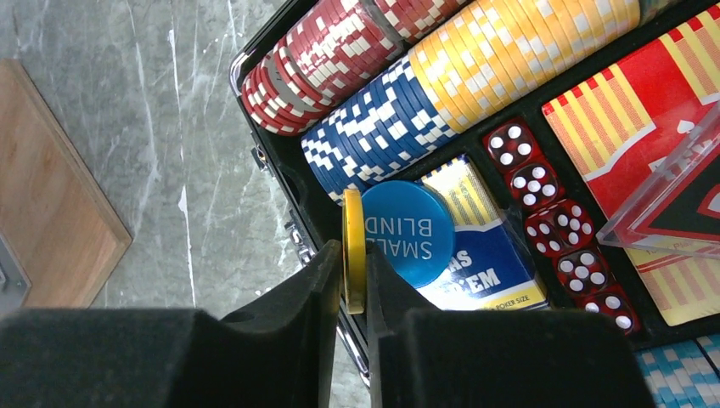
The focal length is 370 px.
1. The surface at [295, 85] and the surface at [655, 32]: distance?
About 0.134m.
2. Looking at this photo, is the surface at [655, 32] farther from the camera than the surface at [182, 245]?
No.
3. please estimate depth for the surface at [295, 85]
About 0.163m.
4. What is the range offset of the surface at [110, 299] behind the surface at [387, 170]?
About 0.192m.
